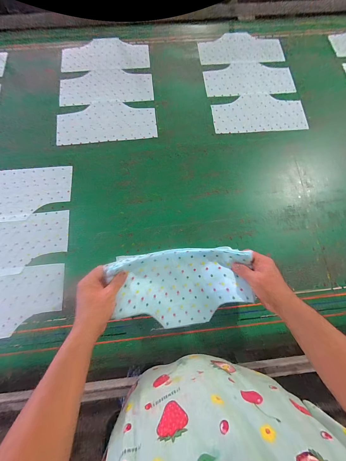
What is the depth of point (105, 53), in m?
0.752
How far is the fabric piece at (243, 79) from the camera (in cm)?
73.1
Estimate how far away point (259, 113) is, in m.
0.683
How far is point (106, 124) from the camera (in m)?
0.661
